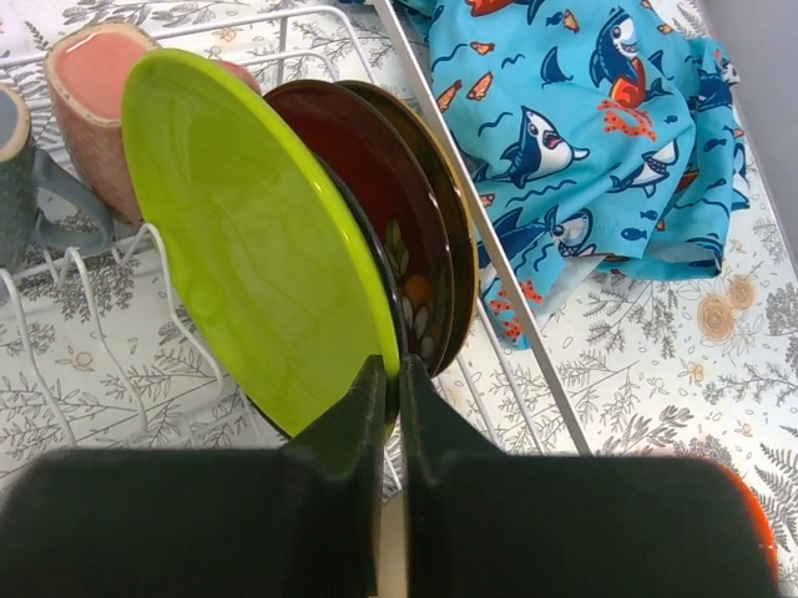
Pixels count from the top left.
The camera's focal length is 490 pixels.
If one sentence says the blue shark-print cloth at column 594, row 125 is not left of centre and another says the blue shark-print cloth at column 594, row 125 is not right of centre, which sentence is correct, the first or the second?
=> The first.
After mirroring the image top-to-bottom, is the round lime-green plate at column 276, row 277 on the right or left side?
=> Left.
